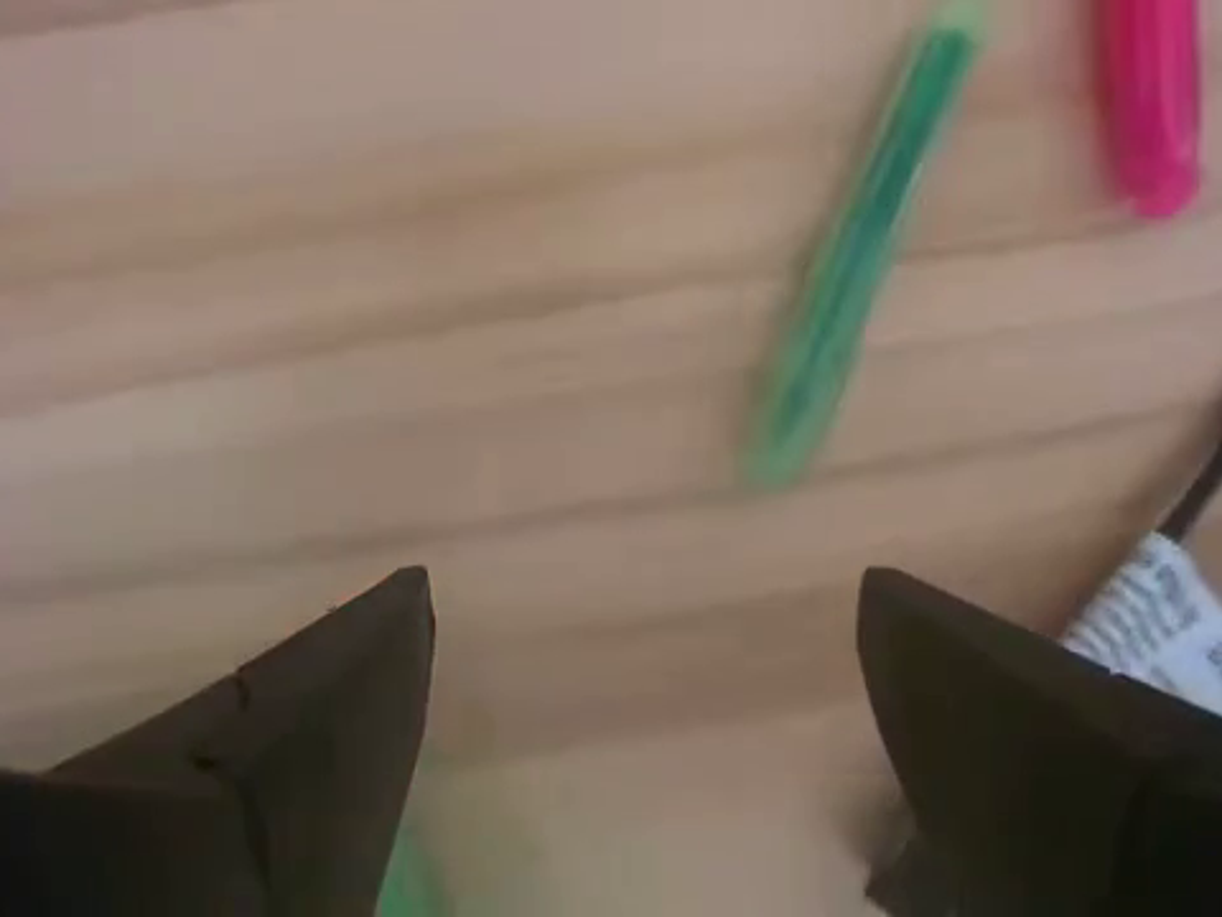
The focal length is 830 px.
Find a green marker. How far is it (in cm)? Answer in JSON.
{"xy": [861, 243], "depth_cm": 14.6}
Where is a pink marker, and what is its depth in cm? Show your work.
Location: (1146, 103)
Endpoints: (1098, 109), (1202, 109)
Apparent span = 1202 − 1098 = 104 px
True span ≈ 1.7 cm
Depth = focal length × true span ÷ apparent span = 830 × 1.7 ÷ 104 = 13.6 cm
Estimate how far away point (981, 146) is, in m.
0.147
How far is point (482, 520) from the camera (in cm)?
15.7
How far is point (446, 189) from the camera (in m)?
0.142
